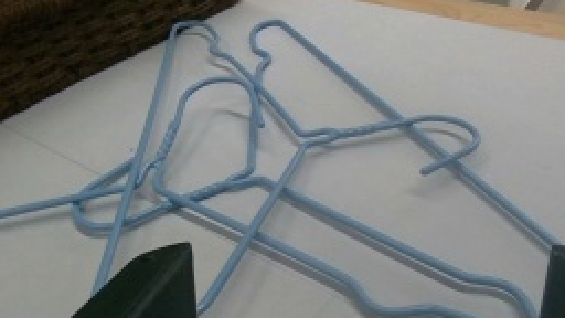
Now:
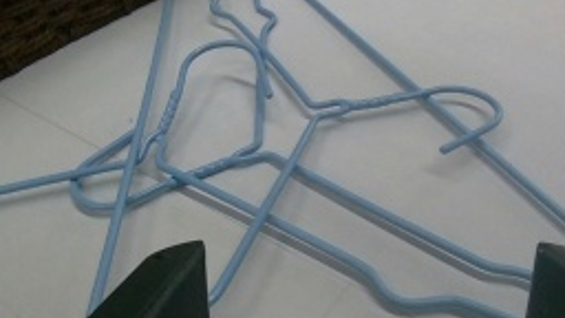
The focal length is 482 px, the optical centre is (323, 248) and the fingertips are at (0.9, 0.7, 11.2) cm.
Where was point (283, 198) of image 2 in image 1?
[272, 218]
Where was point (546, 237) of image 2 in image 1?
[522, 251]
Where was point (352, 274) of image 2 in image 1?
[336, 287]
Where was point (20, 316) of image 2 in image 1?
out of view
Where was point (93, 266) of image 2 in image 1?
[90, 281]
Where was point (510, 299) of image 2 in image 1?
[489, 308]
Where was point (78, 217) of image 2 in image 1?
[77, 237]
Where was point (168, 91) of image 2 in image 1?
[167, 123]
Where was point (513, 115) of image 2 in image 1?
[490, 141]
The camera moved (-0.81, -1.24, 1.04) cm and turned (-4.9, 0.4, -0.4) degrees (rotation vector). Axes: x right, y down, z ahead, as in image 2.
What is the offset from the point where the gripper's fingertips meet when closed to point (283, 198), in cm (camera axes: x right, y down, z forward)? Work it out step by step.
In image 1: (272, 218)
Lens distortion: small
Without the rotation = (272, 218) rotated by (4.9, -0.4, 0.4) degrees = (268, 176)
Parallax in y = 176 - 198 = -22 px
Pixels from centre = 176 - 248 = -72 px
Depth = (focal length * move down - pixels from centre * move ahead) / parallax = (482 * (-1.24) - (-72) * 1.04) / (-22) = (-597.68 - (-74.88)) / (-22) = -522.8 / (-22) = 23.8 cm
Right of the camera = (x - centre x) * depth / focal length = (283 - 323) * 23.8 / 482 = -2.0 cm
Down from the camera = (y - centre y) * depth / focal length = (198 - 248) * 23.8 / 482 = -2.5 cm
From the fingertips = (right, down, depth) - fingertips = (-2.0, -2.5, 23.8) - (0.9, 0.7, 11.2) = (-2.9, -3.2, 12.6) cm
Between the fingers? no
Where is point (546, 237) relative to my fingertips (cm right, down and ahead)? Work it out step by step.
In image 1: (522, 251)
Lens distortion: small
Without the rotation = (522, 251) rotated by (4.9, -0.4, 0.4) degrees = (519, 211)
Parallax in x = 519 - 546 = -27 px
Pixels from centre = 519 - 323 = 196 px
Depth = (focal length * move right - pixels from centre * move ahead) / parallax = (482 * (-0.81) - 196 * 1.04) / (-27) = (-390.42 - 203.84) / (-27) = -594.26 / (-27) = 22.0 cm
Right of the camera = (x - centre x) * depth / focal length = (546 - 323) * 22.0 / 482 = 10.2 cm
Down from the camera = (y - centre y) * depth / focal length = (237 - 248) * 22.0 / 482 = -0.5 cm
From the fingertips = (right, down, depth) - fingertips = (10.2, -0.5, 22.0) - (0.9, 0.7, 11.2) = (9.3, -1.2, 10.8) cm
Between the fingers? no
